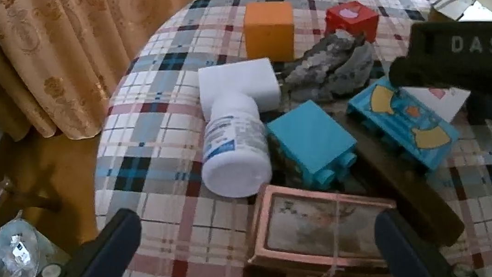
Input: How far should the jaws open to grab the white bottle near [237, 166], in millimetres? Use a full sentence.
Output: For the white bottle near [237, 166], the width is 32 millimetres.
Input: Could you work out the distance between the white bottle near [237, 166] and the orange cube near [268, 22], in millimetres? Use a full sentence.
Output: Measured point to point, the white bottle near [237, 166] and the orange cube near [268, 22] are 122 millimetres apart.
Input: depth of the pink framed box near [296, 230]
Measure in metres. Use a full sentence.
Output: The camera is separated from the pink framed box near [296, 230] by 0.121 metres.
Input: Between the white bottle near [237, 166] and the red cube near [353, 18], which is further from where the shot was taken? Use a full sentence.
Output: Of the red cube near [353, 18] and the white bottle near [237, 166], the one farther from the camera is the red cube.
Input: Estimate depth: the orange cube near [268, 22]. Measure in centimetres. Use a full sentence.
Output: Seen from the camera, the orange cube near [268, 22] lies at a depth of 20.4 centimetres.
